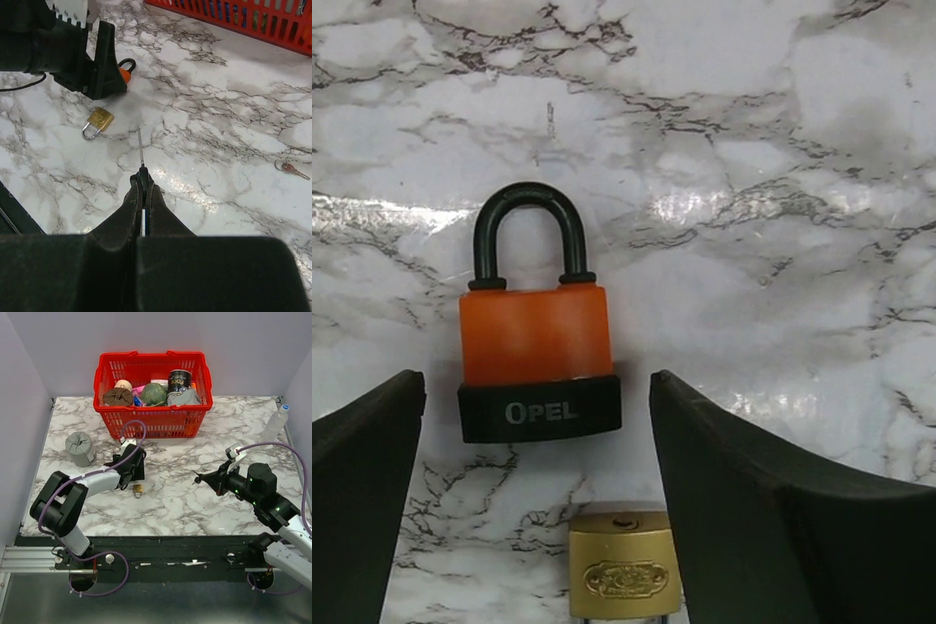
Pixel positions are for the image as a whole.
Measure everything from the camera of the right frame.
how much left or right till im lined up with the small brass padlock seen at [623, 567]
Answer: 27 mm to the right
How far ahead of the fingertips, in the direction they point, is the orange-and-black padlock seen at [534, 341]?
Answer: approximately 8 mm
